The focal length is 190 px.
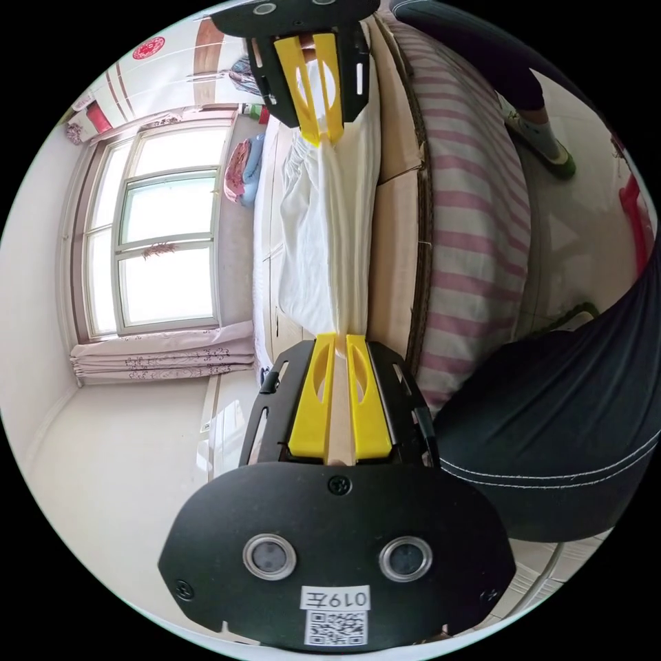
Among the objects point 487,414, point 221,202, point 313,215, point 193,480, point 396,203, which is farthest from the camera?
point 221,202

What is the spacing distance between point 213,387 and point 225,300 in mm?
1312

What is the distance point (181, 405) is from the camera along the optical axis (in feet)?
6.47

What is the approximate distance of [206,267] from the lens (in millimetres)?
2712

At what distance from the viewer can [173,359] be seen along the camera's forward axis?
7.777ft

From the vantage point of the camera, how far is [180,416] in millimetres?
1790

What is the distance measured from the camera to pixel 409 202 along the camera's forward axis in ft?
0.53

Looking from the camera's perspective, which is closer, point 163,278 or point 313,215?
point 313,215

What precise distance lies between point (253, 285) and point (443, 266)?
273.0cm

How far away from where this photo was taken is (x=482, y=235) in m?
0.13

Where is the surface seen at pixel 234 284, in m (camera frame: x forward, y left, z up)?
(2.704, 1.526, 0.795)

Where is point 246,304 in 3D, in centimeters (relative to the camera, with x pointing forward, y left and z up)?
(283.2, 135.4, 49.5)

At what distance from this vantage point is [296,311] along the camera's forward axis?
0.41m

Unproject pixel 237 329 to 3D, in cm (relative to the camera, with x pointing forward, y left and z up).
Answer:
(269.9, 144.3, 10.6)

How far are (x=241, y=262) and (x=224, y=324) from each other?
0.99 metres

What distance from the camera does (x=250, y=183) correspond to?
1.79m

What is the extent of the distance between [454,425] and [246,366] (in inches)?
121.49

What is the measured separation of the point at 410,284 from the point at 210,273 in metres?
3.41

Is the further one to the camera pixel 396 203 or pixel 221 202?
pixel 221 202

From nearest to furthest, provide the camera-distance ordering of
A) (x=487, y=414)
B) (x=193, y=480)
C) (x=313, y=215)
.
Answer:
(x=487, y=414), (x=313, y=215), (x=193, y=480)

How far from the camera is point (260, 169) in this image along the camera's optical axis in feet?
5.74

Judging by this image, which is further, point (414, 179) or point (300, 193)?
point (300, 193)

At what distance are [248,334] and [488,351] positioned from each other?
2.97 meters
